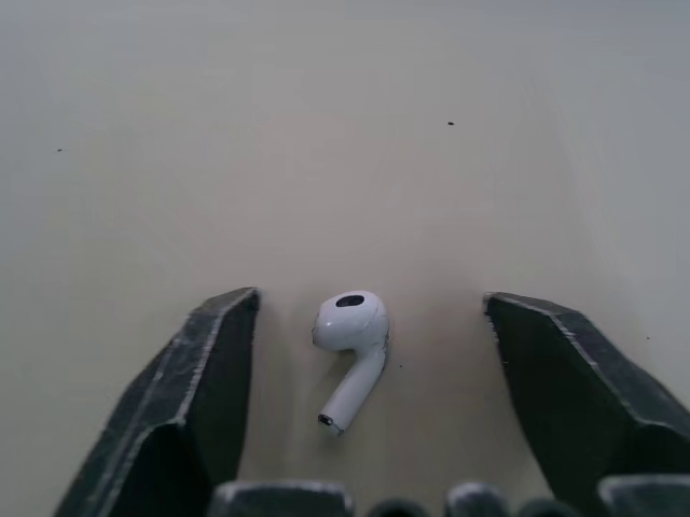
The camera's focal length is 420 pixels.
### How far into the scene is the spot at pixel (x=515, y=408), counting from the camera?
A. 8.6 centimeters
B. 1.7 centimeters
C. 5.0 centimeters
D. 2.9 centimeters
A. 8.6 centimeters

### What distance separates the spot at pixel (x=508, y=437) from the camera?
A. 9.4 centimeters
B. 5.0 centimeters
A. 9.4 centimeters

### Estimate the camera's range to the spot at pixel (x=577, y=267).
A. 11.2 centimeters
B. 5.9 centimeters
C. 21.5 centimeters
A. 11.2 centimeters

